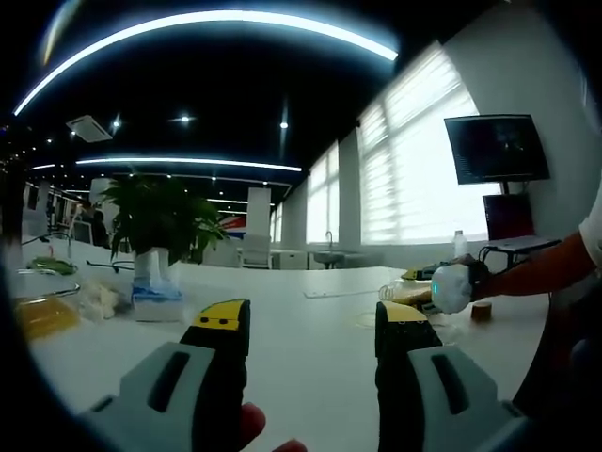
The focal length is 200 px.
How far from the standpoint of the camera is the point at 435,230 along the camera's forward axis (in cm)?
138.5

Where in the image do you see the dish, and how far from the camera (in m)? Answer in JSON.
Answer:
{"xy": [369, 318], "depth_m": 0.444}

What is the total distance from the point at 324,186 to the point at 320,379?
3.769 metres

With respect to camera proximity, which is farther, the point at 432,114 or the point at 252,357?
the point at 432,114

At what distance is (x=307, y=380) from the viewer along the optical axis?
199mm

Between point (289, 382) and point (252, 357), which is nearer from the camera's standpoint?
point (289, 382)

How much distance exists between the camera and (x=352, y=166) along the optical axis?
2819mm

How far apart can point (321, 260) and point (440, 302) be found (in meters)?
2.373

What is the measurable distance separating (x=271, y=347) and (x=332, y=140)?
3.729 metres

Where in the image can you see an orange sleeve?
[536, 268]

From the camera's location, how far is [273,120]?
2960mm

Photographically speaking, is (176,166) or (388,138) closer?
(388,138)

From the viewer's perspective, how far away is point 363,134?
2.539 meters

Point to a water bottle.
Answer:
(460, 243)

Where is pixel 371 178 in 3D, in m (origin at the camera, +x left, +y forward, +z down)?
(-0.781, 2.344, -0.493)

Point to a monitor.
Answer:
(497, 149)

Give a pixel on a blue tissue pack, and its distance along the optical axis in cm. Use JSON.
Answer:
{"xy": [155, 303], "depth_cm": 25.7}

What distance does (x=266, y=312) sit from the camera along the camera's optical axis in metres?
0.491

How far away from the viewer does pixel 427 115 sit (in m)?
1.430

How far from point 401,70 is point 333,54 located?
835 millimetres

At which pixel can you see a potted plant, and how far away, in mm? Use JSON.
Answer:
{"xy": [155, 221], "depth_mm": 345}

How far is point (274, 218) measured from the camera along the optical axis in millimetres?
5924

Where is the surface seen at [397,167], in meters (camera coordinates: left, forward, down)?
(-0.934, 1.885, -0.534)
